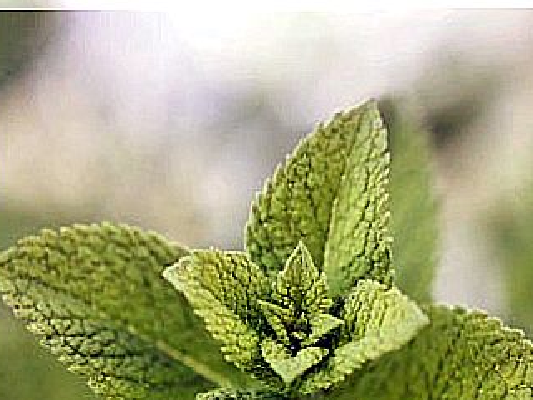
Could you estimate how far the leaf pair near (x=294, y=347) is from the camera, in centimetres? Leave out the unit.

23.7

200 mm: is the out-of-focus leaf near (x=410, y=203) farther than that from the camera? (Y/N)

Y.

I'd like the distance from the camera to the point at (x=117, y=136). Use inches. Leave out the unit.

10.3

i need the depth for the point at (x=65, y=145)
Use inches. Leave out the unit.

10.4

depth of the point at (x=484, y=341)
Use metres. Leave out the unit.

0.235

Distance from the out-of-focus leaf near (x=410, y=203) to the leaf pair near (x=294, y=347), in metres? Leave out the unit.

0.033

